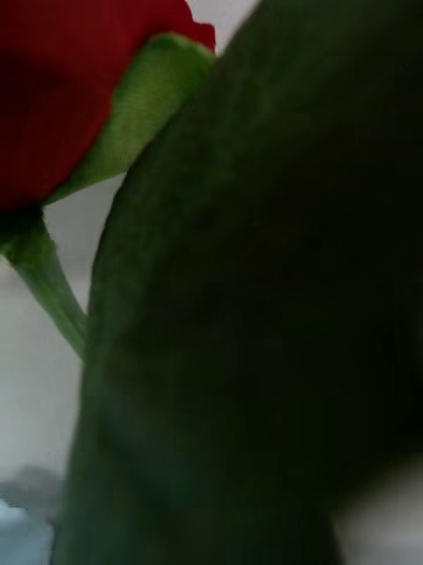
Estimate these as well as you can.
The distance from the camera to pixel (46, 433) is 9.5cm.
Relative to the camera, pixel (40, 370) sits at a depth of 8.9cm.
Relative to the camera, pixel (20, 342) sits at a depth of 8.7cm.
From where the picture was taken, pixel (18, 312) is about 8.6cm away.
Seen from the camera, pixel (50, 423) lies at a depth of 9.4cm.
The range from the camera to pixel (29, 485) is 10.0cm.
